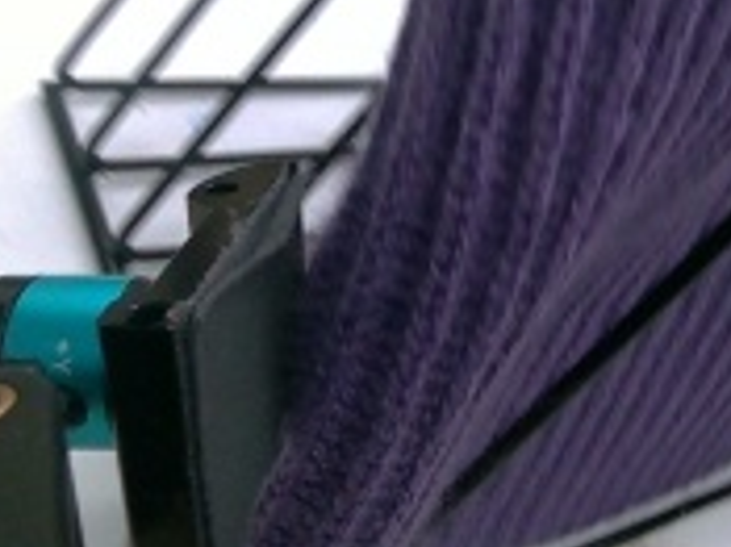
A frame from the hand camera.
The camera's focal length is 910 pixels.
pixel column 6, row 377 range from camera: 68 mm
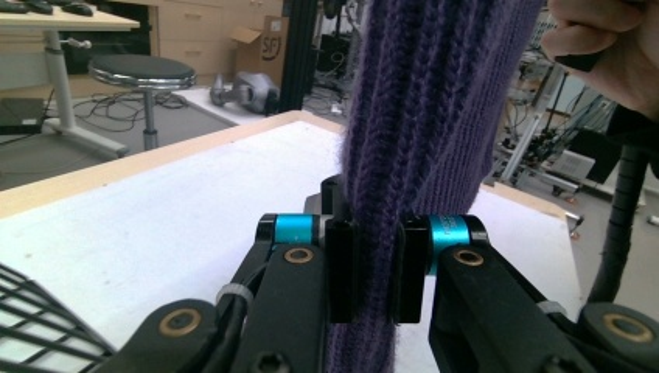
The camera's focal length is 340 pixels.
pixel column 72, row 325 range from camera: 232 mm
